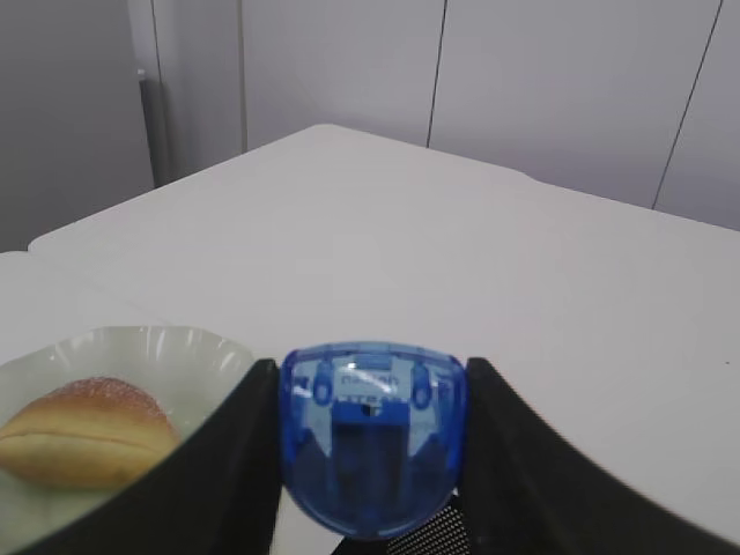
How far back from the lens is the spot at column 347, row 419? 107 mm.
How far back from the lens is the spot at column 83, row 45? 1163 mm.
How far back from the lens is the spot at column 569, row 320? 592 mm.
